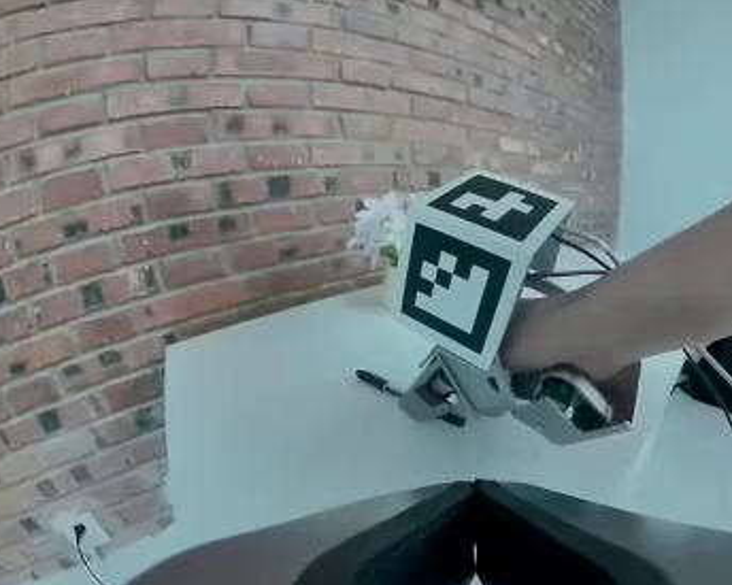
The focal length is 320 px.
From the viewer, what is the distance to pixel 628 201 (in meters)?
1.36

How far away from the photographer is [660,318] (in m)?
0.12

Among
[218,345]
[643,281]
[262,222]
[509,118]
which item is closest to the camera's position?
[643,281]

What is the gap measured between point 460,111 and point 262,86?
515 mm

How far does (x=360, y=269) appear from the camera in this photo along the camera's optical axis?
0.77 metres

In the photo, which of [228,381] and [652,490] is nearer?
[228,381]

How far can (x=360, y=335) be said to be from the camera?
489mm

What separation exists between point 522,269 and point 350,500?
0.638 ft

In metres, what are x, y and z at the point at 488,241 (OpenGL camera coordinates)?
(0.050, 0.022, -0.127)

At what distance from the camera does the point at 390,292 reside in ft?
1.83

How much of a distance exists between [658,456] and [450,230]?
1387 millimetres

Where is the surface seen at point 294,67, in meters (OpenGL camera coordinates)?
(-0.167, 0.448, -0.612)

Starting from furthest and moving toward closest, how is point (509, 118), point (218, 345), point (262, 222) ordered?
point (509, 118), point (262, 222), point (218, 345)

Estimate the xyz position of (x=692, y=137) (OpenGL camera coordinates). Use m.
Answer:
(1.543, 0.861, -0.991)

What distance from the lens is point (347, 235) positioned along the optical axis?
0.74 meters

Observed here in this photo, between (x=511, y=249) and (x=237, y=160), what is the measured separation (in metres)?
0.62

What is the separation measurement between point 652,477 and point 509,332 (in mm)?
1215

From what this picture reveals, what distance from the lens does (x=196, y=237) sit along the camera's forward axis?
23.72 inches

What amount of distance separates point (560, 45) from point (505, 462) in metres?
1.49

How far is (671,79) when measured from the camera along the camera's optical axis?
1.01 meters

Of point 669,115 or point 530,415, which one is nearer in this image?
point 530,415

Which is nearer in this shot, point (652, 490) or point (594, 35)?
point (652, 490)

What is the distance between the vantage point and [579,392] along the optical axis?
0.15m
